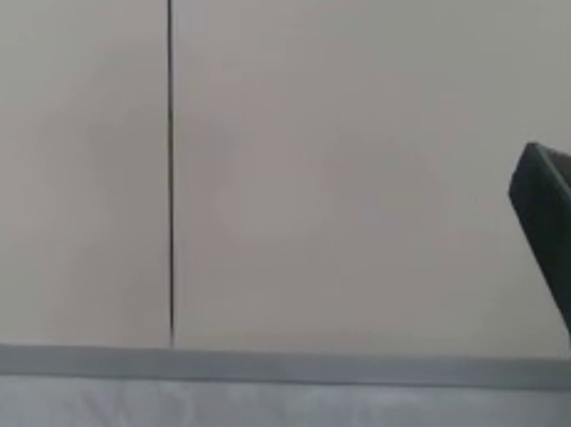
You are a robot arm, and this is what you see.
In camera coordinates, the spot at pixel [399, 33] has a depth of 25.0 in.
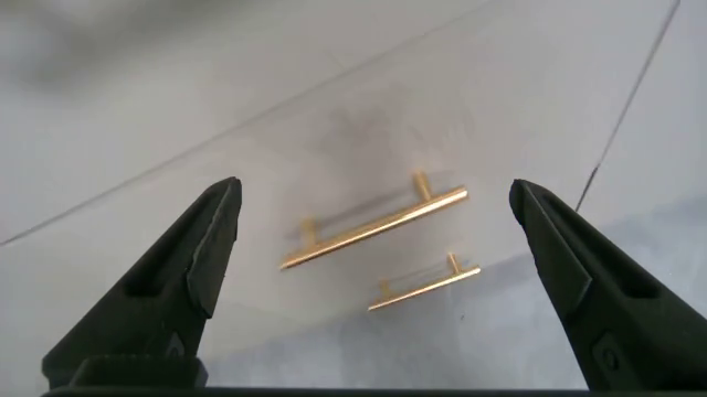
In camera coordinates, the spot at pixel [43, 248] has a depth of 10.0 in.
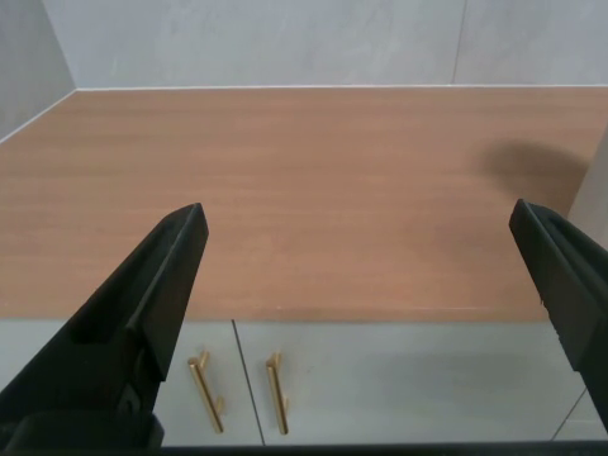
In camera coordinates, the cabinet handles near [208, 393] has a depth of 18.1 in.
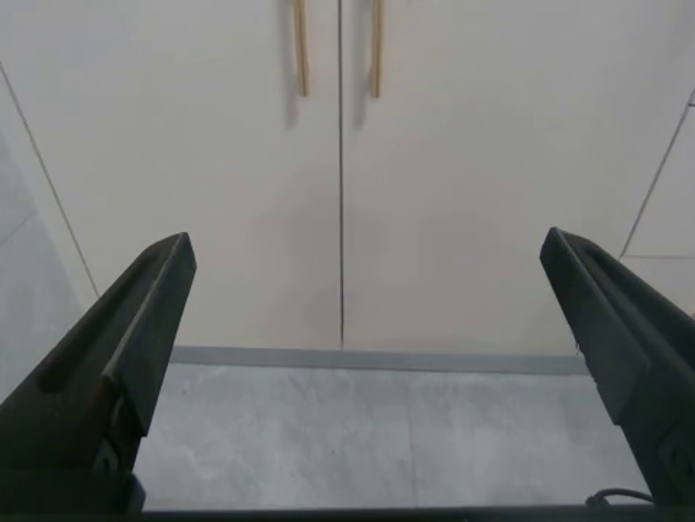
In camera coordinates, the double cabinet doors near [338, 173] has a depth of 24.8 in.
